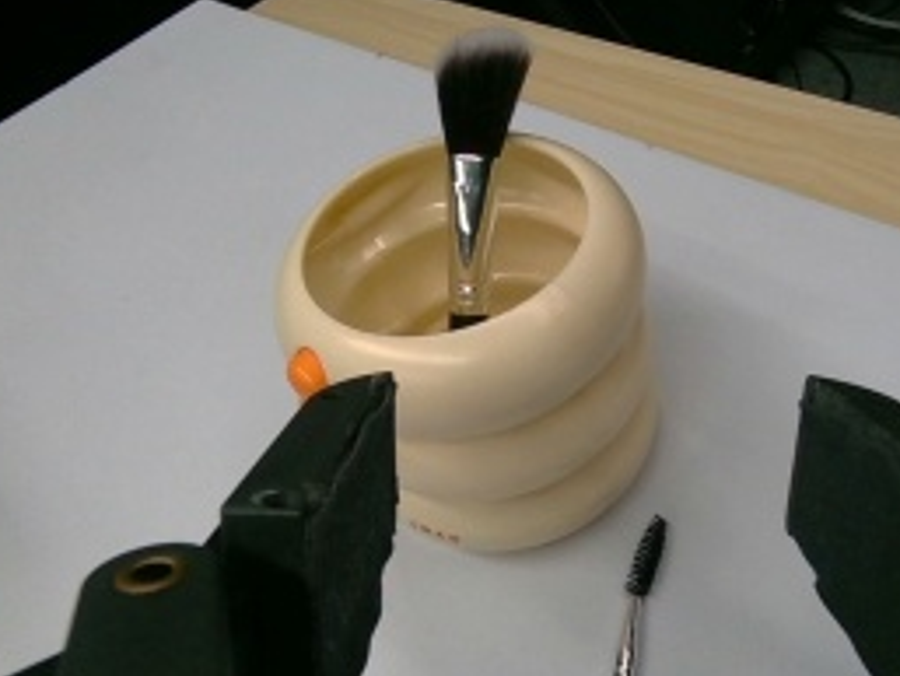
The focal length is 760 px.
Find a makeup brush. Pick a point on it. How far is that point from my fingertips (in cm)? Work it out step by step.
Where the fingertips would meet: at (581, 415), depth ≈ 11.2 cm
Makeup brush: at (488, 57), depth ≈ 20.5 cm
Forward = object depth - fingertip depth = 20.5 - 11.2 = 9.3 cm
Right of the fingertips ≈ -1.8 cm
Down from the fingertips ≈ -9.1 cm
Total distance = sqrt(forward^2 + right^2 + down^2) = sqrt(9.3^2 + (-1.8)^2 + (-9.1)^2) = 13.1 cm
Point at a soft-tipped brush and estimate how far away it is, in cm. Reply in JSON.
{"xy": [653, 541], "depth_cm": 23.6}
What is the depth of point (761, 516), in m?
0.238
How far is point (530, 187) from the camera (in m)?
0.237
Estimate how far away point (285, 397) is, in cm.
30.8
